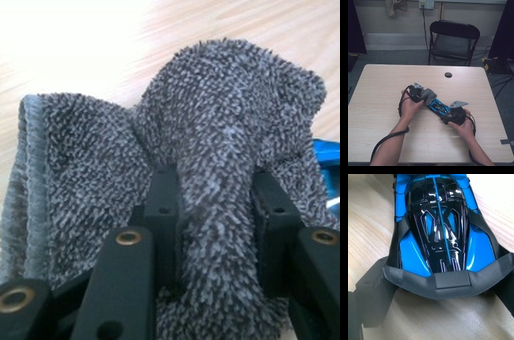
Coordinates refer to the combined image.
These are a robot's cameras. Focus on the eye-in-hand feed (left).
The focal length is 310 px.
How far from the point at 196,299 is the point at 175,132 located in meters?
0.05

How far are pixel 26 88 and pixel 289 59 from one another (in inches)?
6.35

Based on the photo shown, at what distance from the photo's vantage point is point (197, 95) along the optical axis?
8.6 centimetres

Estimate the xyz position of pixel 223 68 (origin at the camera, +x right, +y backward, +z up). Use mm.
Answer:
(15, -88, 29)

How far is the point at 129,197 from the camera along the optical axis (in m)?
0.10

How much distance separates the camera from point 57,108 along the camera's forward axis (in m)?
0.10

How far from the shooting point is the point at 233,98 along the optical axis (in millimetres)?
84

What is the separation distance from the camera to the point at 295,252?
6.4 centimetres

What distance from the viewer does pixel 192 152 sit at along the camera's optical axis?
79 millimetres

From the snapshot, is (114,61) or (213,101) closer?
(213,101)

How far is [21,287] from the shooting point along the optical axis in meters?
0.06

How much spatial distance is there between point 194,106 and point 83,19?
0.15 metres

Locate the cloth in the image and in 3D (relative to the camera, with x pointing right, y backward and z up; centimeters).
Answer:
(227, 112), at (1.5, -8.2, 1.5)

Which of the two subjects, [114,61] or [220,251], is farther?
[114,61]

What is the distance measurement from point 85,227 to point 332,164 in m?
0.10

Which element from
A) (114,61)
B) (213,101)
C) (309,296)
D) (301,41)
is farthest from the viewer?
(301,41)

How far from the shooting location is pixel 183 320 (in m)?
0.07

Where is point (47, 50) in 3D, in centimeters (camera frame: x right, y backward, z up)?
(-7.3, -18.4, 7.1)
